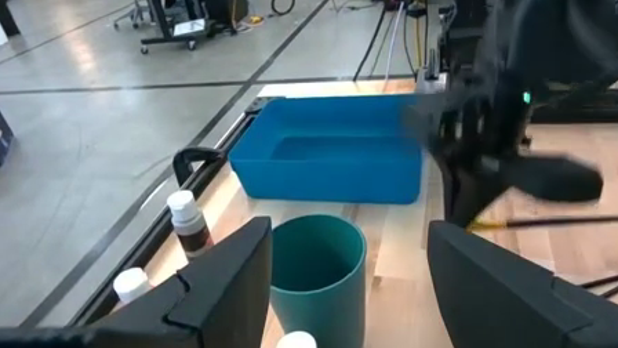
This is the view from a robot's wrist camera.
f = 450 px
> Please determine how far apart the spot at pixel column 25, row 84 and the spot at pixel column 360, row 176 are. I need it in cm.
452.2
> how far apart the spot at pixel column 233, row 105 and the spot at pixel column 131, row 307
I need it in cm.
301.8
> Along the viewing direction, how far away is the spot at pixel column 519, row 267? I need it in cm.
7.8
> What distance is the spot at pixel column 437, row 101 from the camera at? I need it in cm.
34.8
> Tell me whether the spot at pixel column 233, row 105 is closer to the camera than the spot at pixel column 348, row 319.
no
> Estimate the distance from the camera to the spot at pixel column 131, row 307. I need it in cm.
6.5
